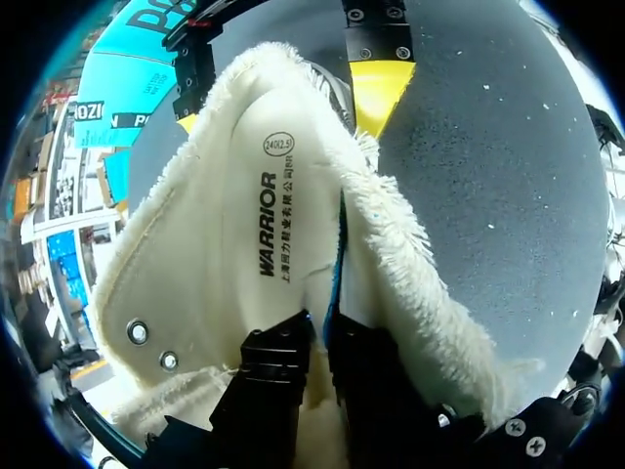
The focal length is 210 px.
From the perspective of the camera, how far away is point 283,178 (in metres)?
0.092

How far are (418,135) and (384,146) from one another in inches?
0.70

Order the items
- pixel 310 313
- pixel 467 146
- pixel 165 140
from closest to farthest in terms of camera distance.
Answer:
pixel 467 146, pixel 310 313, pixel 165 140

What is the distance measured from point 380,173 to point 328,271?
0.052m

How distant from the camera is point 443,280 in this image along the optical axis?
0.085m

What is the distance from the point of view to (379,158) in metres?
0.088

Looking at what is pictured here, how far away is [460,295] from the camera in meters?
0.083

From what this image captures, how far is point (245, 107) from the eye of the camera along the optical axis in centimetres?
8.6

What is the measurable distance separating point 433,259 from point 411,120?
6.6 centimetres

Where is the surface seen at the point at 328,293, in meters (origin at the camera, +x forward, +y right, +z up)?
(0.098, 0.005, -0.026)

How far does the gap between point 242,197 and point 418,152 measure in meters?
0.087

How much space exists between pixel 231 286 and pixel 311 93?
4.11 inches

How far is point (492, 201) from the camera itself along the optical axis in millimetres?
69

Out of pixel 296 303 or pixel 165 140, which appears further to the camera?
pixel 165 140

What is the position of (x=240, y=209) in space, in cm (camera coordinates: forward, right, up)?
(9.9, -3.9, 1.6)

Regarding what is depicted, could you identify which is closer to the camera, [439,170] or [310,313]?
[439,170]

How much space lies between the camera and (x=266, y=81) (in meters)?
0.077

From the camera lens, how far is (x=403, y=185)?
86 mm

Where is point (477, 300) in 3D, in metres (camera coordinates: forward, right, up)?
(0.079, 0.080, -0.030)

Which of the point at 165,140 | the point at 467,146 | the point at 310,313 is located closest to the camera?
the point at 467,146

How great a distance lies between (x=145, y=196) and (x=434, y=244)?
0.313 m

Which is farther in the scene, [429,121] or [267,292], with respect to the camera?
[267,292]

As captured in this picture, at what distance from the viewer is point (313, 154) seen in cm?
8.5
